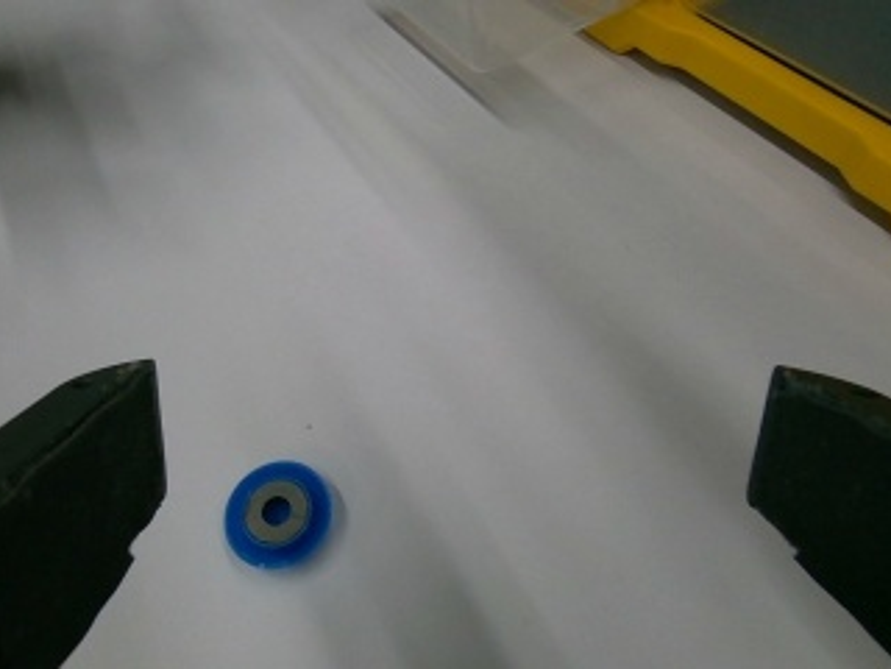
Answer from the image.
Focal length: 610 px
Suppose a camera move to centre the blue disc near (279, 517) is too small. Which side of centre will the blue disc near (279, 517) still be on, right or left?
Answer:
left
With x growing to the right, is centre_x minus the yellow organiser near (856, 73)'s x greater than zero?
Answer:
no
